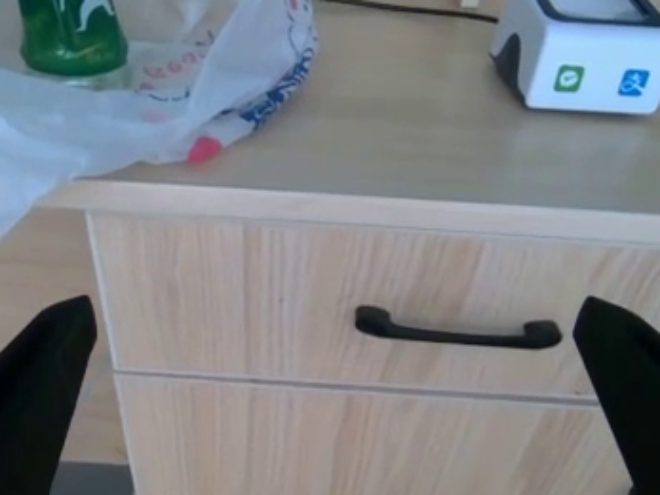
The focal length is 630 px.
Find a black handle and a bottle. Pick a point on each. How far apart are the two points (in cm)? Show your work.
Black handle: at (373, 318), depth ≈ 37.9 cm
Bottle: at (73, 46), depth ≈ 38.0 cm
Gap in the image plane ≈ 24.8 cm
Depth gap = 38.0 - 37.9 = 0.1 cm
Total distance = sqrt(gap in the image plane^2 + depth gap^2) = sqrt(24.8^2 + 0.1^2) = 24.8 cm
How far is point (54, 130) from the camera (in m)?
0.284
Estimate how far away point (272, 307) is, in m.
0.386
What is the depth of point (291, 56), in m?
0.421
